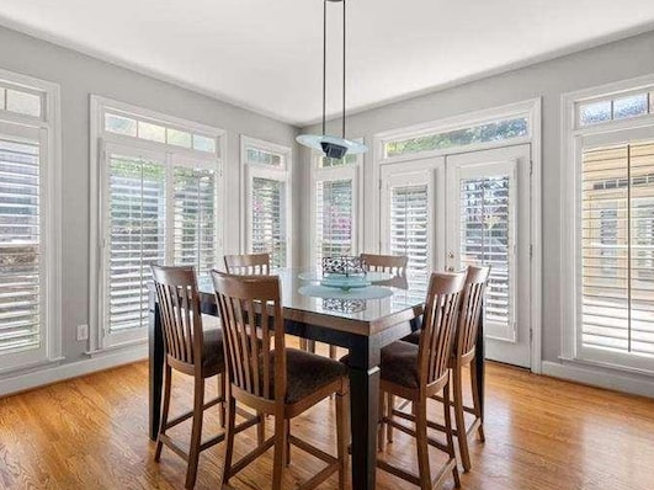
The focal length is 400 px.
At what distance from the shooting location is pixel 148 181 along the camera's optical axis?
3.63 meters

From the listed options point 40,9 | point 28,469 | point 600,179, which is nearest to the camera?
point 28,469

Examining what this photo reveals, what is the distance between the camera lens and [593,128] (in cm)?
322

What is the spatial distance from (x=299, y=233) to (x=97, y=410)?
10.5 feet

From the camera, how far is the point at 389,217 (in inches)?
176

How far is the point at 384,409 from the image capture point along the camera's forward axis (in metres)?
2.33

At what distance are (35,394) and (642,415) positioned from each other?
167 inches

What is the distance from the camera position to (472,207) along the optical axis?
12.6 ft

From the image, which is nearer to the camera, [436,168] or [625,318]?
[625,318]

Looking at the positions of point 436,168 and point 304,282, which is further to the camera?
point 436,168

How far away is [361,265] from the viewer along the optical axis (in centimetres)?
237

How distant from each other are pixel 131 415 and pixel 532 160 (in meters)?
3.68

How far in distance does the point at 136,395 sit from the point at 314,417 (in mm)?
1359

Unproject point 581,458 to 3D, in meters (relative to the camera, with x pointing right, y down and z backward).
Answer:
(1.35, 1.13, -2.18)

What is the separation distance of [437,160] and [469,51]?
105cm

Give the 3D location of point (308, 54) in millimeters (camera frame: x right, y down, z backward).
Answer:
(-156, -1576, -3316)

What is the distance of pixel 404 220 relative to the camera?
14.2 feet

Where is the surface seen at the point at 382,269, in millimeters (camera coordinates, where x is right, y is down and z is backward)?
(440, 192, -3228)

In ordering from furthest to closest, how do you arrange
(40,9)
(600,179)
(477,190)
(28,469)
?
1. (477,190)
2. (600,179)
3. (40,9)
4. (28,469)

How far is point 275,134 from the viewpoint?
4983 mm

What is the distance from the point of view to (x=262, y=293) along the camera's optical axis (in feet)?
4.97

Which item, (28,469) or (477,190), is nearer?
(28,469)

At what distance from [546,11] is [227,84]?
2.72 meters
